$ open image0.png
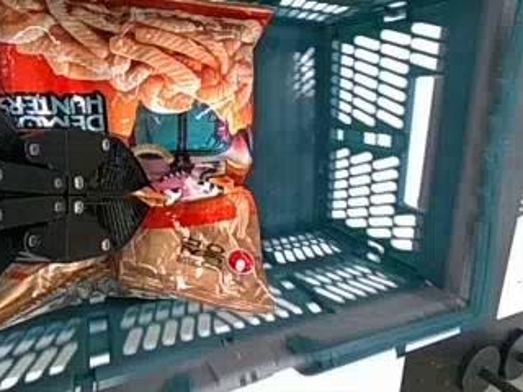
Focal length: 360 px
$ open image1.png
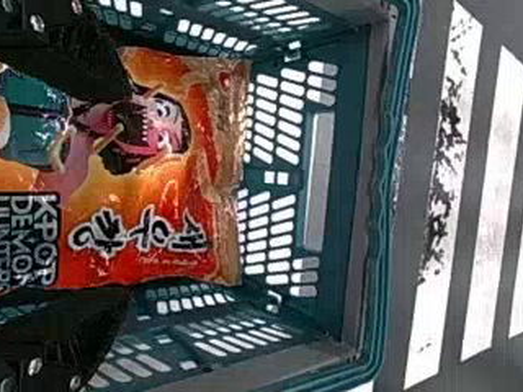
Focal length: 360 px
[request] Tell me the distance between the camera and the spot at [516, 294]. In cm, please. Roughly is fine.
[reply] 310 cm
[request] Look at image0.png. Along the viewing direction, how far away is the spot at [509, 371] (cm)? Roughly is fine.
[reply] 218 cm
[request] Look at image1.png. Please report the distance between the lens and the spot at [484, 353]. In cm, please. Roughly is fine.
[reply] 277 cm
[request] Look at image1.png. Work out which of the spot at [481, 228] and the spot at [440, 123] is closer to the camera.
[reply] The spot at [440, 123]
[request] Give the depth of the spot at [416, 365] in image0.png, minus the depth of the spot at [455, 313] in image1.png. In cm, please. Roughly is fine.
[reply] -58 cm
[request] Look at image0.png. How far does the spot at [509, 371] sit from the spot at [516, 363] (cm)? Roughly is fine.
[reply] 9 cm
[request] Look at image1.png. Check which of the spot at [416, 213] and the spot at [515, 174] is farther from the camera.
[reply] The spot at [515, 174]
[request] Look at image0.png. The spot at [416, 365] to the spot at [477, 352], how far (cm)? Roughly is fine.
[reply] 48 cm
